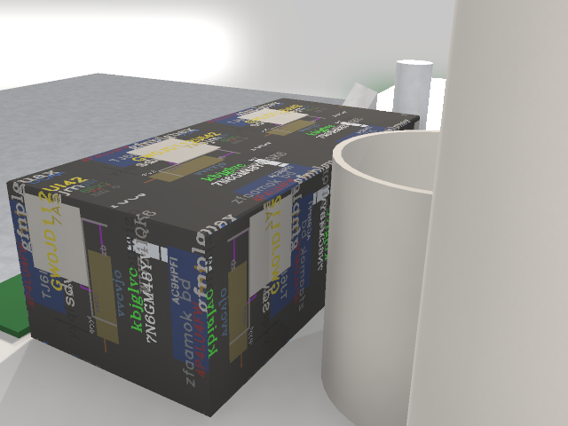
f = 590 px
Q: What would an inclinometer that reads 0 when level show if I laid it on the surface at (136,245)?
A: 90 deg
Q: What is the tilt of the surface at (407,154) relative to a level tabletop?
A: 90 deg
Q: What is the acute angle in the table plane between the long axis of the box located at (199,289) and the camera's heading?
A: 30 deg
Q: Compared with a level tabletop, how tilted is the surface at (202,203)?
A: 0 deg
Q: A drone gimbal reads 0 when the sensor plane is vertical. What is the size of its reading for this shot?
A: 22 deg
